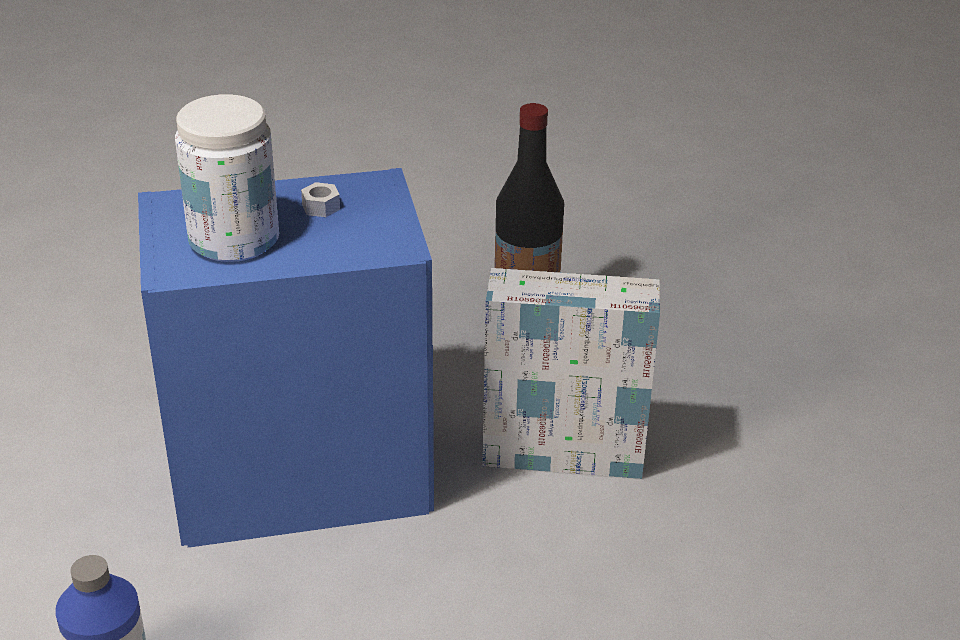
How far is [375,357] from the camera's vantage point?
129.3cm

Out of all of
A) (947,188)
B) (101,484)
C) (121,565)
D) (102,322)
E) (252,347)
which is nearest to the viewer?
(252,347)

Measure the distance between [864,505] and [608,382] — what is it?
300mm

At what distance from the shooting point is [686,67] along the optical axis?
2.258 meters

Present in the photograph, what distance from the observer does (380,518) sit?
141.4cm

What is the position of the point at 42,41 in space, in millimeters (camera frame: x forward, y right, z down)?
(2305, -719, -457)

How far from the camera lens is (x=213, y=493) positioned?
134.9 cm

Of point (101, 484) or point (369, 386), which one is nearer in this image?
point (369, 386)

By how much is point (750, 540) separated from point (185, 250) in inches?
24.44

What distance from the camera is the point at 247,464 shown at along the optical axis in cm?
133.6

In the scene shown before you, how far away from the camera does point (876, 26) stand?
239.5cm

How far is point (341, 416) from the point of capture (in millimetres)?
1326

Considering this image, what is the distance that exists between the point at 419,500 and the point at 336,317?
0.815ft

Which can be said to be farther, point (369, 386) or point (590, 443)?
point (590, 443)

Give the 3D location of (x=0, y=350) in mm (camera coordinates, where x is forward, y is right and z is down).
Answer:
(1635, -559, 36)

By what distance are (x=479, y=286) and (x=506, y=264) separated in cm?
18.1

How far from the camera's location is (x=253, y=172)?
1.194 m
